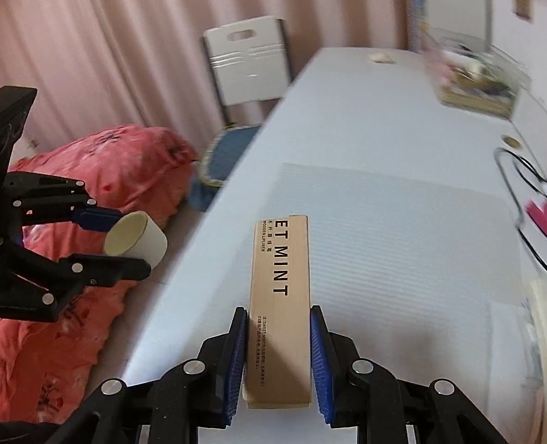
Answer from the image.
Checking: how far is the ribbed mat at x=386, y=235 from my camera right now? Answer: Around 30 centimeters.
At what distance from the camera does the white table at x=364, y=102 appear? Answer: I'd estimate 55 centimeters.
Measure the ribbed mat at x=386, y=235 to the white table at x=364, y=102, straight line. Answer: 38 centimeters
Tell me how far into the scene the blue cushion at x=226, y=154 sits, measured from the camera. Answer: I'd say 106 centimeters.
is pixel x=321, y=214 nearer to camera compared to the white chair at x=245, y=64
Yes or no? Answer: Yes
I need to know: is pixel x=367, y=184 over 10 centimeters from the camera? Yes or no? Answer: Yes
